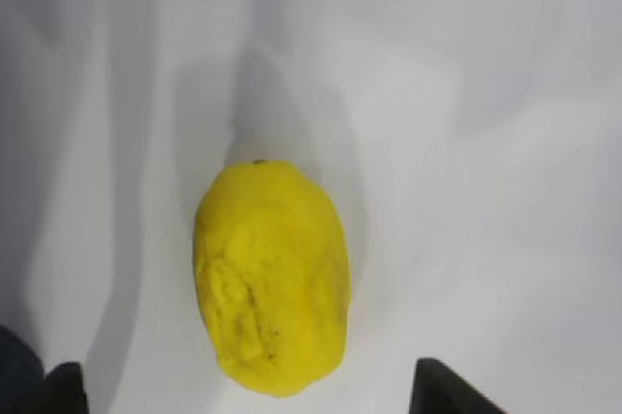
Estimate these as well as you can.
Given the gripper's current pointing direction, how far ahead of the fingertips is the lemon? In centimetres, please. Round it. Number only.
6
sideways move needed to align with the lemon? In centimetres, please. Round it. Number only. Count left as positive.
-1
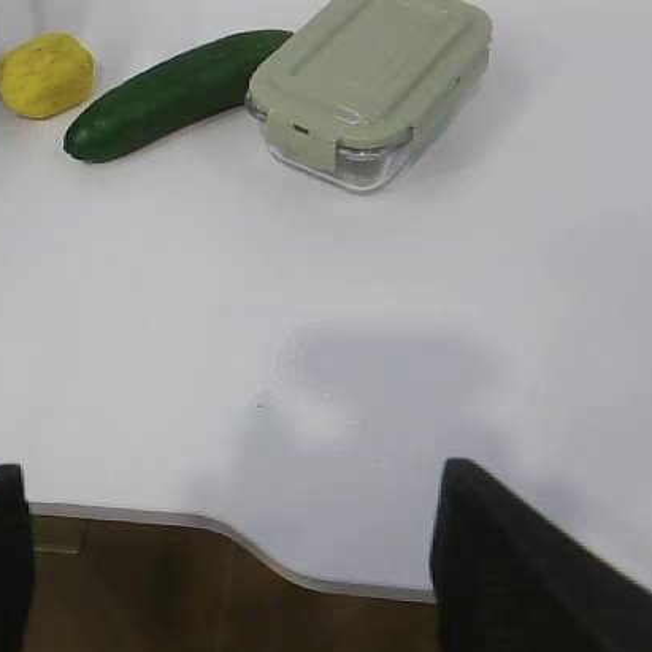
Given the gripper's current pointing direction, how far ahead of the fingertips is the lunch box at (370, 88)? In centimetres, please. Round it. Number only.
35
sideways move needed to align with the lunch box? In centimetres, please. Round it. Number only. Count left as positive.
-9
